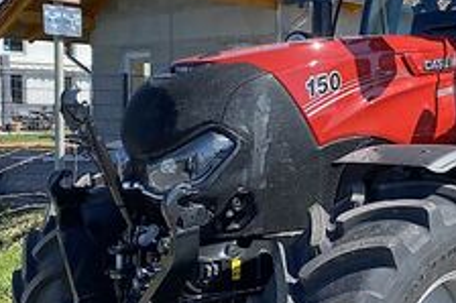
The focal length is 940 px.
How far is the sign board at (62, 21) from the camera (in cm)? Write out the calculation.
Edge pixels: (42, 21), (82, 21)
Real size ~ 27.9 cm
Size in the image = 82 - 42 = 40 px
Distance = focal length * real size / size in the image = 940 * 27.9 / 40 = 655.6 cm
